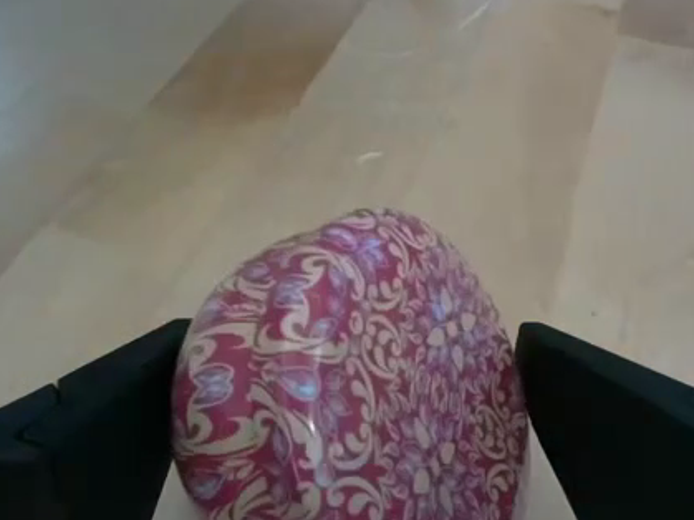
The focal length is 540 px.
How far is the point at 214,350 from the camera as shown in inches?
3.16

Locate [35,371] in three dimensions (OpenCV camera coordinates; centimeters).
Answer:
(-7.9, 2.8, 13.0)

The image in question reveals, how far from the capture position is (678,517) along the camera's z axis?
7.0 centimetres

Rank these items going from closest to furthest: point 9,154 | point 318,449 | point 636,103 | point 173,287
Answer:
point 318,449 < point 173,287 < point 9,154 < point 636,103

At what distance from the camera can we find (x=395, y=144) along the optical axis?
176 mm

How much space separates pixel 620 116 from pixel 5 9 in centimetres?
24.4

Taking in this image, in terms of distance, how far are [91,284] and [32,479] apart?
0.329ft

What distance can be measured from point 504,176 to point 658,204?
4.5 cm

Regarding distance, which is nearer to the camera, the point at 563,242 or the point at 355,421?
the point at 355,421

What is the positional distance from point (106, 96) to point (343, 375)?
15.5 centimetres

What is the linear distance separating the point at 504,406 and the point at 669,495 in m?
0.03

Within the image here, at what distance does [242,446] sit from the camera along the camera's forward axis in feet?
0.25

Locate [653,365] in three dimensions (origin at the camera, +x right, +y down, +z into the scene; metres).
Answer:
(0.075, 0.026, 0.138)

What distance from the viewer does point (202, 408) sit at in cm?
7.7

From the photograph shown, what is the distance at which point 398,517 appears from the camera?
0.08 meters

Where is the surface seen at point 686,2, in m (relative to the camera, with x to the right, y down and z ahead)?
(0.136, -0.104, 0.223)

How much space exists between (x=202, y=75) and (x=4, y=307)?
10.5 cm

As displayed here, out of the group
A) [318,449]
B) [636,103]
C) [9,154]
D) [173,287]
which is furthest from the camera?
[636,103]

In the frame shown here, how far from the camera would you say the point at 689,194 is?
16.8 centimetres

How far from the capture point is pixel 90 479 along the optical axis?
6.4 centimetres

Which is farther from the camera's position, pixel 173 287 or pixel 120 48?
pixel 120 48

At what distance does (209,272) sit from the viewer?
147 mm

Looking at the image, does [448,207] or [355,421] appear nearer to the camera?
[355,421]
